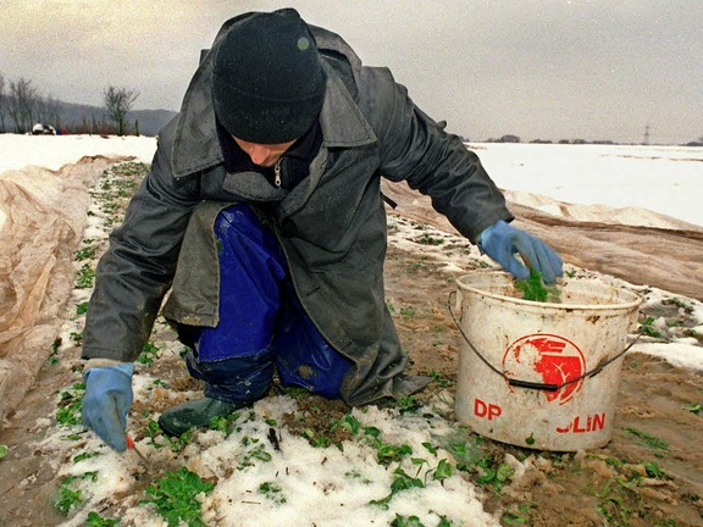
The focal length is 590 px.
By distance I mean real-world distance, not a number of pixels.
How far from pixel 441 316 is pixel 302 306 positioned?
5.27 ft

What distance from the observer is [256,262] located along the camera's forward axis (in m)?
2.05

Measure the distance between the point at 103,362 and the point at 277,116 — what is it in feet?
2.98

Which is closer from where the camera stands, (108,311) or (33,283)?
(108,311)

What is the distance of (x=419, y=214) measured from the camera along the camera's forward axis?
756cm

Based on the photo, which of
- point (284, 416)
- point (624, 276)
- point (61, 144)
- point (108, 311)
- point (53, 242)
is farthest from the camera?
point (61, 144)

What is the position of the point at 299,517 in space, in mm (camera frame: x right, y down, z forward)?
(-146, 715, 1653)

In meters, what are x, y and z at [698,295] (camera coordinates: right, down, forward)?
(2.39, 0.22, 4.12)

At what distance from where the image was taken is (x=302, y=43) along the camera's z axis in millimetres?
1581

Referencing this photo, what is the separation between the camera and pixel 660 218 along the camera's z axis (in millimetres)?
6726

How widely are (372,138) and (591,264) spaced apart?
144 inches

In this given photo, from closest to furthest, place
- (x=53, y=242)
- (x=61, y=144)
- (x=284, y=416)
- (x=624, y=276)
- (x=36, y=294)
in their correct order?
(x=284, y=416) < (x=36, y=294) < (x=53, y=242) < (x=624, y=276) < (x=61, y=144)

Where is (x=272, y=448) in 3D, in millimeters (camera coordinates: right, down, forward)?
(-268, 628, 1998)

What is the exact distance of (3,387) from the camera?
2114 mm

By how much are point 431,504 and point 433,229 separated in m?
5.30

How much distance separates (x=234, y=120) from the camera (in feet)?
5.28

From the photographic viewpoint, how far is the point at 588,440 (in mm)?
1964

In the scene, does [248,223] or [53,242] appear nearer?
[248,223]

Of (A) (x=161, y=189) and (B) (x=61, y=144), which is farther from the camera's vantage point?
(B) (x=61, y=144)

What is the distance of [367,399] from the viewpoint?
227cm

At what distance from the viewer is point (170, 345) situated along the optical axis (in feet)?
9.71

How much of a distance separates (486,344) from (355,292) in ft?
1.64

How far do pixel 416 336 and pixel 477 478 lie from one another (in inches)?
55.0
